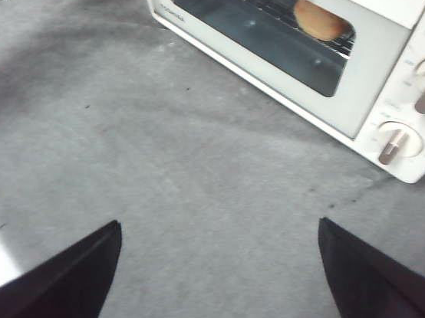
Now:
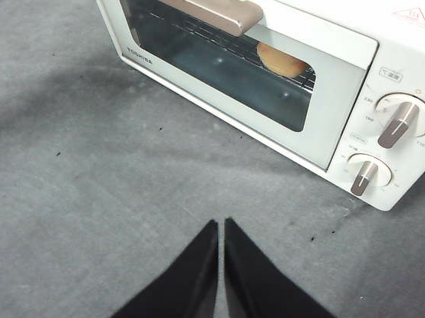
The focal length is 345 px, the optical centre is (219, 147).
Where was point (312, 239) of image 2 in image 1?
[332, 206]
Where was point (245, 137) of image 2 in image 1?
[271, 102]
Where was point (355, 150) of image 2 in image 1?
[387, 118]
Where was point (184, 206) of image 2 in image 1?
[207, 165]
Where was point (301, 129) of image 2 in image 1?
[332, 95]
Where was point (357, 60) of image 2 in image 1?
[403, 19]
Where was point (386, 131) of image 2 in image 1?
[424, 96]
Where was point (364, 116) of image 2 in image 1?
[401, 81]
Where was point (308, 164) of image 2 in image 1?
[335, 132]
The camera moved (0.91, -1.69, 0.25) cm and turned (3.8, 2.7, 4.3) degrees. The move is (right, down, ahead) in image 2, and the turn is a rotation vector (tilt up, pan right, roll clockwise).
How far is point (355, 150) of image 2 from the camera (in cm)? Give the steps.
Match in image 1: (387, 118)
Lens distortion: small
Without the rotation = (387, 118) rotated by (-3.8, -2.7, -4.3) degrees = (365, 130)
Parallax in y = 130 - 150 = -20 px
Pixels from centre = 130 - 147 = -17 px
Depth = (focal length * move down - pixels from centre * move ahead) / parallax = (345 * (-1.69) - (-17) * 0.25) / (-20) = (-583.05 - (-4.25)) / (-20) = -578.8 / (-20) = 28.9 cm
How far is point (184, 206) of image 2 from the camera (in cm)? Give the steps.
Match in image 1: (207, 165)
Lens distortion: small
Without the rotation = (207, 165) rotated by (-3.8, -2.7, -4.3) degrees = (193, 190)
Parallax in y = 190 - 206 = -16 px
Pixels from centre = 190 - 147 = 43 px
Depth = (focal length * move down - pixels from centre * move ahead) / parallax = (345 * (-1.69) - 43 * 0.25) / (-16) = (-583.05 - 10.75) / (-16) = -593.8 / (-16) = 37.1 cm
